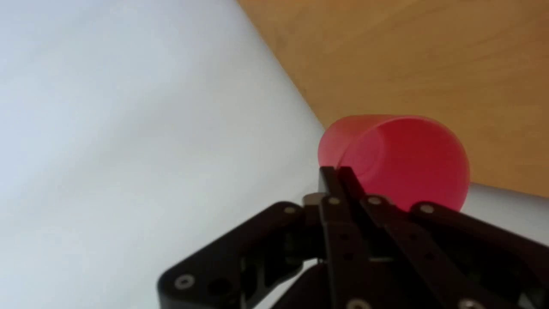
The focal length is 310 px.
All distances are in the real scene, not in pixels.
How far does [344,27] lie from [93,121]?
51.5cm

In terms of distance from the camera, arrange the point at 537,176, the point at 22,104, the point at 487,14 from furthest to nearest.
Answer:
1. the point at 22,104
2. the point at 537,176
3. the point at 487,14

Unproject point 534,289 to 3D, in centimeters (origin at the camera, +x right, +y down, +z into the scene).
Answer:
(7.2, 3.8, 8.8)

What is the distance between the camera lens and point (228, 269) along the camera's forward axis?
0.090m

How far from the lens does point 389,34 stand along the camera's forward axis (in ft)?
1.111

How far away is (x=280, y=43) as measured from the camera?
598 mm

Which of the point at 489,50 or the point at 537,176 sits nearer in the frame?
the point at 489,50

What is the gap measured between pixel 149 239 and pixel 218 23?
47.6 cm

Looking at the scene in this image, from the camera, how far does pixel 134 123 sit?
64.4 centimetres

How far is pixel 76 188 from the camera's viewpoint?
62.2cm

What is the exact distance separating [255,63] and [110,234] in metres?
0.467

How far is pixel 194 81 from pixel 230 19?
15.6 centimetres

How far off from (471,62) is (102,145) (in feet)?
2.072

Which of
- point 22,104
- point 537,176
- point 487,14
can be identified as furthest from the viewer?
point 22,104

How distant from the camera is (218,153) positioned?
673 mm

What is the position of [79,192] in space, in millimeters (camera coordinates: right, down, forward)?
(-390, 73, 623)

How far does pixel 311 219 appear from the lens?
4.85 inches

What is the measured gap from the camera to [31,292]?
0.614m

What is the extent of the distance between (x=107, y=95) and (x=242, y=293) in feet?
2.143

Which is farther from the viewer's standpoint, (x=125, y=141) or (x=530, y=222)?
(x=125, y=141)

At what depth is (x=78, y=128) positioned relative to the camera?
2.035 feet

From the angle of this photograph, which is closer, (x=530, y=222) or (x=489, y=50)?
(x=489, y=50)

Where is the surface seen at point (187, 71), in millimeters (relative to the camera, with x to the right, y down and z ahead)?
(-187, -177, 663)
